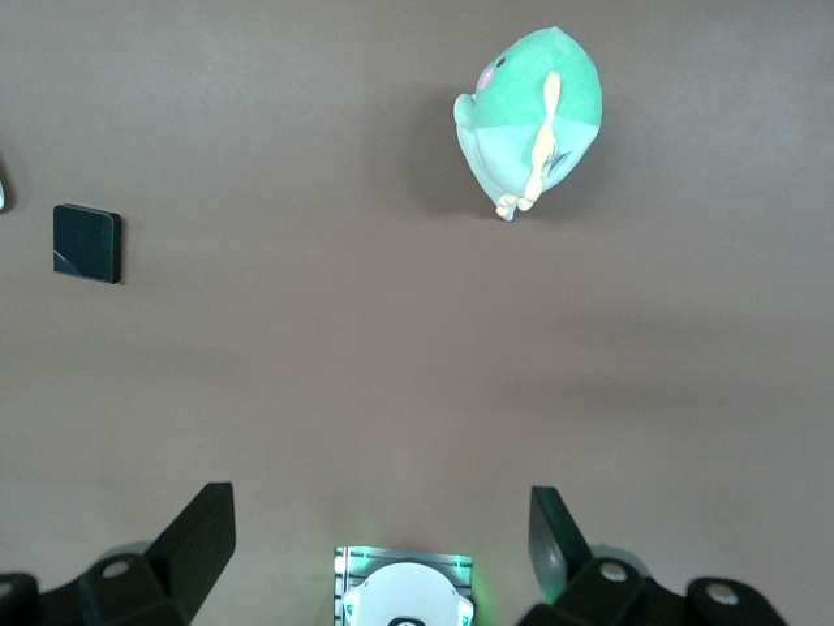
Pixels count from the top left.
Prompt: I need the approach-axis distance from the fingertips to the plush near (528,123).
(1) 39.9 centimeters (2) 23.8 centimeters
Response: 2

Prompt: vertical offset of the plush near (528,123) from the tool axis in the gripper's own frame?
(1) 17.9 centimeters up (2) 17.9 centimeters down
Response: 1

Prompt: Tell me the sideways offset of the plush near (528,123) relative to the end effector.
(1) 9.5 centimeters left (2) 9.5 centimeters right
Response: 2

